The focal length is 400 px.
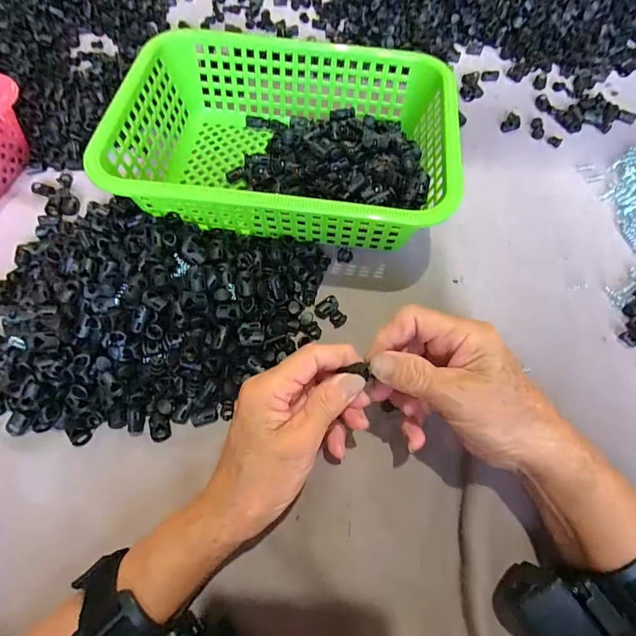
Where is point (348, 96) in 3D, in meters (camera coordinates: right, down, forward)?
(0.033, -0.236, 0.428)

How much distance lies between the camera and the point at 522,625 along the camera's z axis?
23.5 cm

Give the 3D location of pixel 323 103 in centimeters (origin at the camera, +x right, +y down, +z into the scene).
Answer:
(0.7, -23.3, 43.7)

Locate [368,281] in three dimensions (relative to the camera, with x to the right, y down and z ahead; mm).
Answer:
(46, -34, 371)

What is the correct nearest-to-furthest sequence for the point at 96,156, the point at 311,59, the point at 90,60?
the point at 96,156 < the point at 311,59 < the point at 90,60

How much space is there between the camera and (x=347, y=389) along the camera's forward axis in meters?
0.25

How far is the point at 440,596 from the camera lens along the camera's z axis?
251 millimetres

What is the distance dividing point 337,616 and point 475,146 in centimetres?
46.7

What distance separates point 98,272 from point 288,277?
151 mm

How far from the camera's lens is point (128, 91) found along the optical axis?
361mm

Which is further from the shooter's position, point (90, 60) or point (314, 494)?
point (90, 60)

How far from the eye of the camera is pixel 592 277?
0.37 metres

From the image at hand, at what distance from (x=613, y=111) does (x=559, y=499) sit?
47.9 centimetres

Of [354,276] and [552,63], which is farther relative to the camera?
[552,63]

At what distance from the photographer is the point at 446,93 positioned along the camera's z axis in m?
0.37

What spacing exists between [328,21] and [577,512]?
2.107 ft

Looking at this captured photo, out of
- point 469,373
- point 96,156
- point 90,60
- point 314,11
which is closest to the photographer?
point 469,373

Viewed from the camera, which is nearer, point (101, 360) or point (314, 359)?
point (314, 359)

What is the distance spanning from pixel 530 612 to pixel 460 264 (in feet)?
0.86

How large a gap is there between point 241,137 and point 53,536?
404 millimetres

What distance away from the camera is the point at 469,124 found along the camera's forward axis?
0.47 metres

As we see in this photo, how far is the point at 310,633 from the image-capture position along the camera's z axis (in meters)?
0.24

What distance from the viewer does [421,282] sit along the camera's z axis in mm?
366
